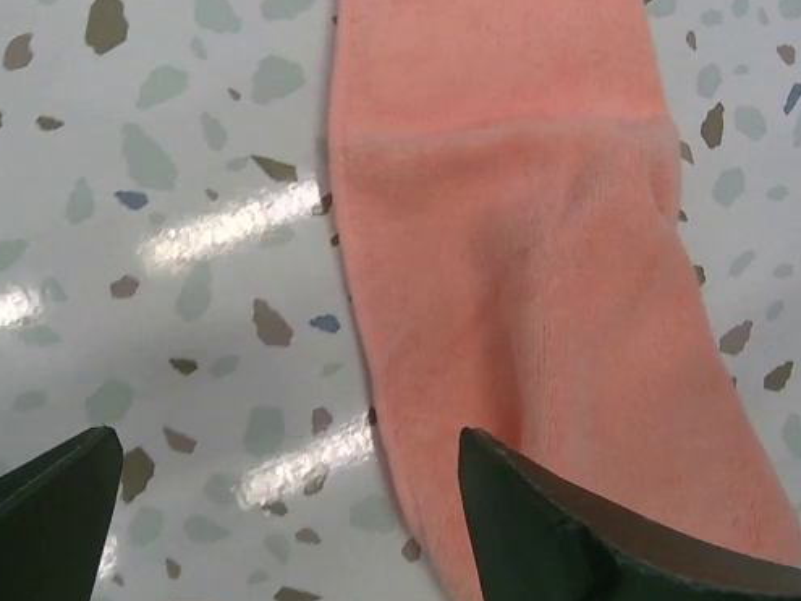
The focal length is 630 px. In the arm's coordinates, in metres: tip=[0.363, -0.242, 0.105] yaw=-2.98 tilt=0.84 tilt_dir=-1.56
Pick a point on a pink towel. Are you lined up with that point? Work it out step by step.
Pink towel: at (507, 185)
Where the gripper would land if lowered vertically: (252, 398)
Gap right in the image ~ 0.100 m
Gap up in the image ~ 0.084 m
Image right, in the arm's axes = (cos(yaw), sin(yaw)) = (cos(-2.98), sin(-2.98)) = (-0.987, -0.161)
Image up, in the arm's axes = (-sin(yaw), cos(yaw)) = (0.161, -0.987)
Move = gap right * image right + gap up * image up = 0.100 * (-0.987, -0.161) + 0.084 * (0.161, -0.987) = (-0.085, -0.099) m
Goal = tip + move = (0.363, -0.242) + (-0.085, -0.099) = (0.278, -0.341) m
Length of the move = sqrt((-0.085)**2 + (-0.099)**2) = 0.130 m
Lined up (within 0.02 m)? 0.130 >= 0.02, so no
